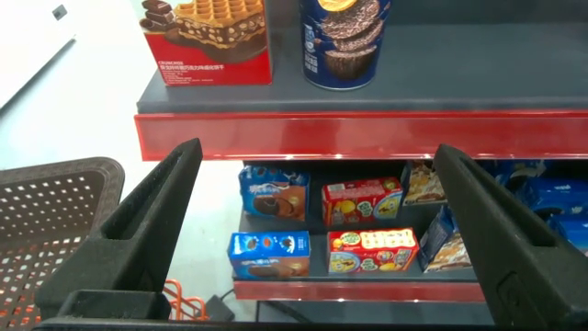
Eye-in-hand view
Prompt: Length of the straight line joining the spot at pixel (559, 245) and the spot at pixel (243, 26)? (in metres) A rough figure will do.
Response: 0.21

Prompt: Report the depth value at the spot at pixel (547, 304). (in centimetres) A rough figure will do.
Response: 7

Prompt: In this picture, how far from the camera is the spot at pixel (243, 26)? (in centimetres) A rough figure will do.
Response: 21

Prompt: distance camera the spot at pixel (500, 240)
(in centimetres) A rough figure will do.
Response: 9

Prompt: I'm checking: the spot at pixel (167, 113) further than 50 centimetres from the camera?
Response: no

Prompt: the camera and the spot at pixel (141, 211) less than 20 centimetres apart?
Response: yes

